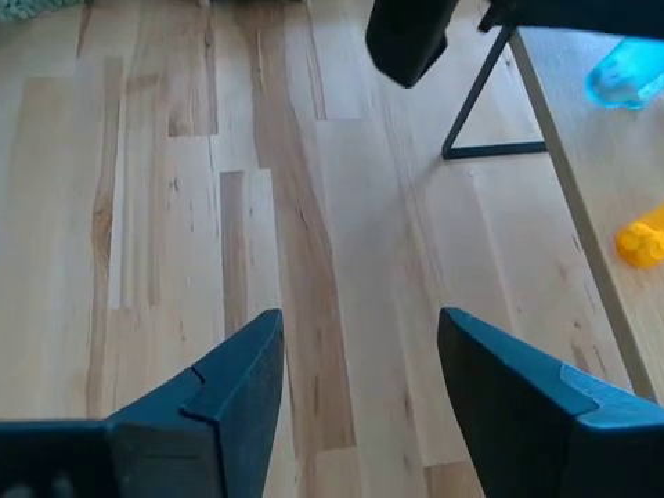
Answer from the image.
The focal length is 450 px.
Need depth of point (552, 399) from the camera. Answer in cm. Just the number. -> 6.4
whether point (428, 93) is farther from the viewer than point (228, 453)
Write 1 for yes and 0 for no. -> 1
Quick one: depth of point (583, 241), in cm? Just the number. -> 23.0
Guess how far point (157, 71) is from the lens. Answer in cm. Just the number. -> 41.7
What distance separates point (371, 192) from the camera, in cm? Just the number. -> 38.7
